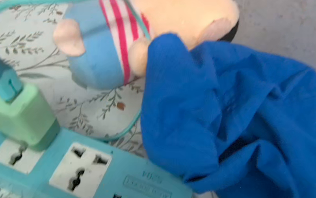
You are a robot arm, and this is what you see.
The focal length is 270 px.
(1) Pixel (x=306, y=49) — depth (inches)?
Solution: Around 10.5 in
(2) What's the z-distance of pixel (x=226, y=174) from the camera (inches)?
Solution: Around 6.8 in
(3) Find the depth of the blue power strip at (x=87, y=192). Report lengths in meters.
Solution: Around 0.178 m
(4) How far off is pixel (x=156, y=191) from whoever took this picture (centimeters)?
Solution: Around 18.0 cm
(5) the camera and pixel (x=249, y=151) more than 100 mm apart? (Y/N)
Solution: Y
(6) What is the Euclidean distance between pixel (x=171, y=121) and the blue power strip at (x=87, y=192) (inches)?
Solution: Around 2.9 in
